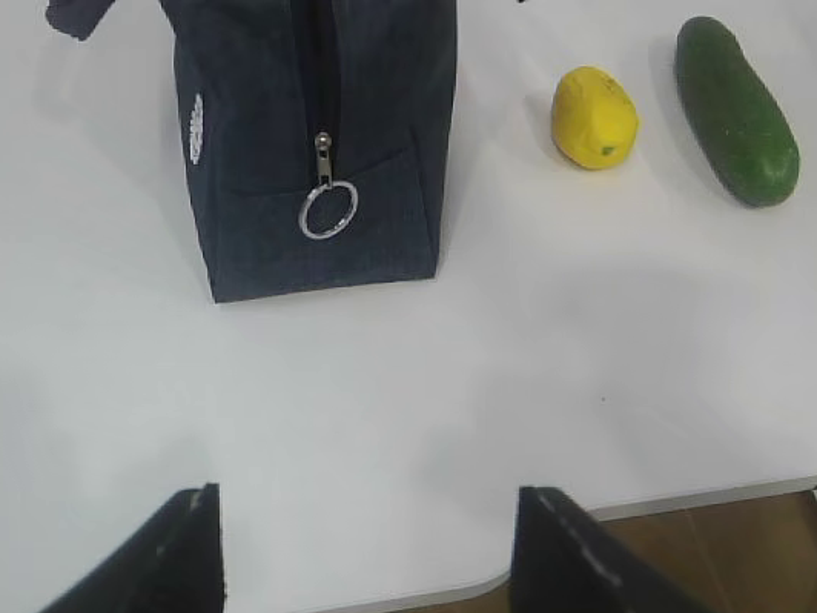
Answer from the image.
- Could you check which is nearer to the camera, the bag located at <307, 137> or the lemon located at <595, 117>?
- For the bag located at <307, 137> versus the lemon located at <595, 117>, closer to the camera is the bag.
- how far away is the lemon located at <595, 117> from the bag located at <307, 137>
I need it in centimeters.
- As the crow flies, the bag located at <307, 137> to the lemon located at <595, 117> is 20.4 cm.
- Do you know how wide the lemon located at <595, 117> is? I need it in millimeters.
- The span of the lemon located at <595, 117> from edge to edge is 53 mm.
